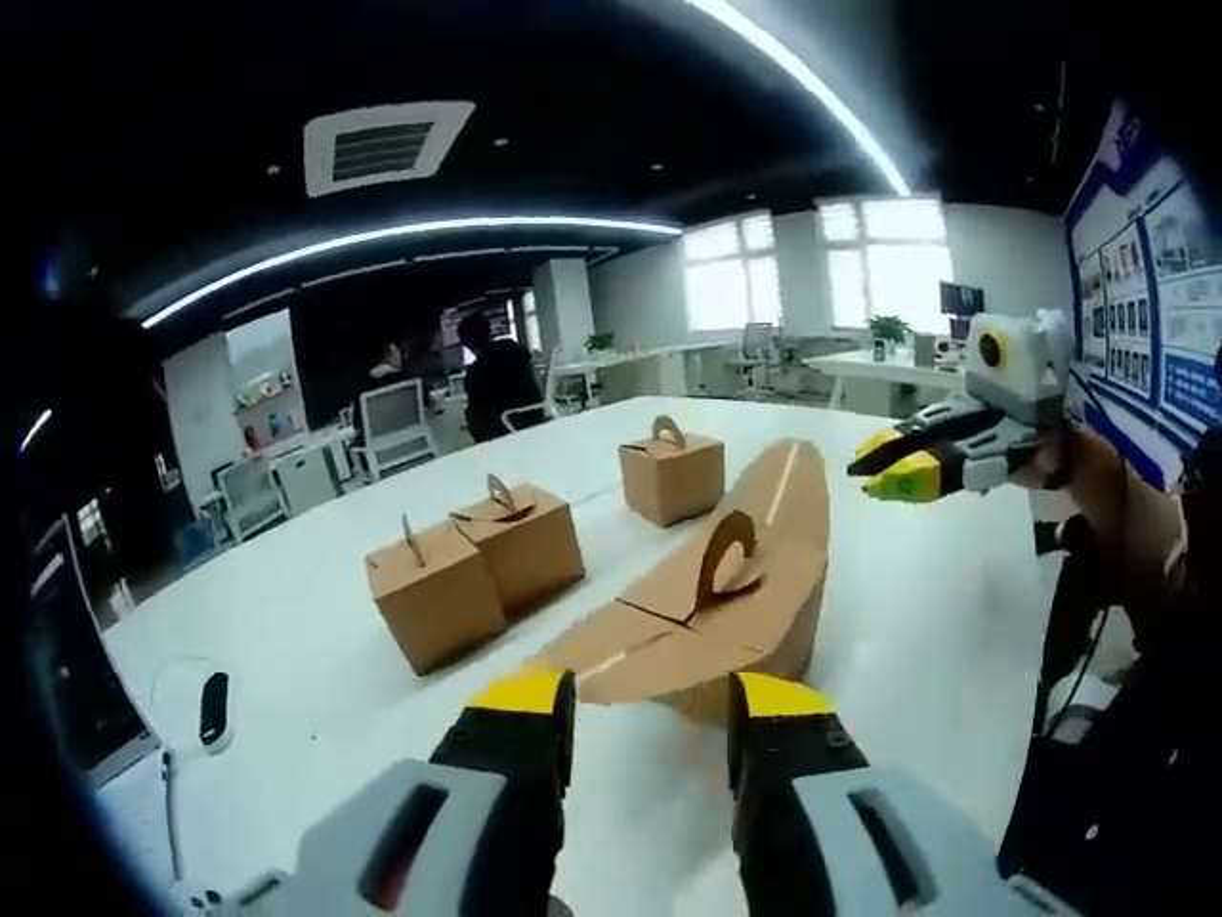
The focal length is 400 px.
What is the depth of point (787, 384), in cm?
436.8
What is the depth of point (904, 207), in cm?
282.0
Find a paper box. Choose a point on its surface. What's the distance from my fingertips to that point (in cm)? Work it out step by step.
Where the fingertips would meet: at (632, 645), depth ≈ 12.4 cm
Paper box: at (524, 533), depth ≈ 34.1 cm
Ahead = object depth - fingertip depth = 34.1 - 12.4 = 21.7 cm
Right of the fingertips ≈ -9.9 cm
Down from the fingertips ≈ -1.2 cm
Straight-line distance = sqrt(ahead^2 + right^2 + down^2) = sqrt(21.7^2 + (-9.9)^2 + (-1.2)^2) = 23.9 cm
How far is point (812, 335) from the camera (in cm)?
418.2
